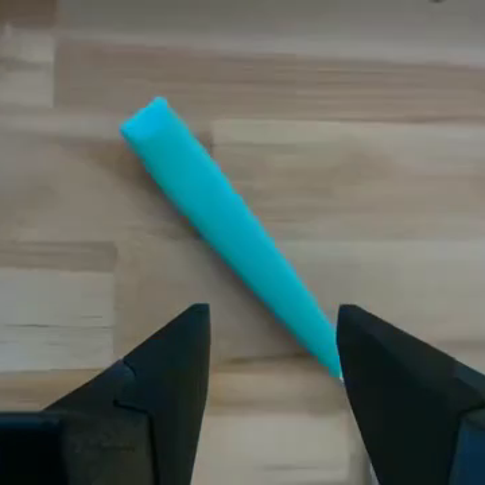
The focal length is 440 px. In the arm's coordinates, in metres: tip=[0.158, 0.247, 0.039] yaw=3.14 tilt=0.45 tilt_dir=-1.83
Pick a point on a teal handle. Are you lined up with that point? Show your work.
Teal handle: pixel (220, 221)
Going straight down, the gripper lands at: (248, 310)
Offset right in the image ≈ -0.011 m
Offset up in the image ≈ 0.031 m
Image right, in the arm's axes = (cos(yaw), sin(yaw)) = (cos(3.14), sin(3.14)) = (-1.000, 0.002)
Image up, in the arm's axes = (-sin(yaw), cos(yaw)) = (-0.002, -1.000)
Move = offset right × image right + offset up × image up = -0.011 × (-1.000, 0.002) + 0.031 × (-0.002, -1.000) = (0.011, -0.031) m
Target = tip + move = (0.158, 0.247) + (0.011, -0.031) = (0.169, 0.216) m
Length of the move = √(0.011² + (-0.031)²) = 0.033 m
Lined up (within 0.02 m)? 0.033 ≥ 0.02, so no
